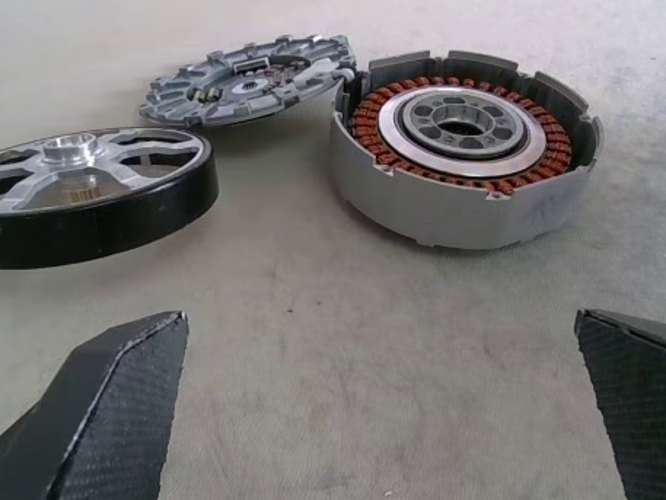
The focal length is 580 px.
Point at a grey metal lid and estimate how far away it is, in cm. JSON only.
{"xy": [245, 85], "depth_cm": 23.7}
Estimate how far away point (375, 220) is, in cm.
19.1
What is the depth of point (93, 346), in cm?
8.0
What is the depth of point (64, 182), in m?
0.162
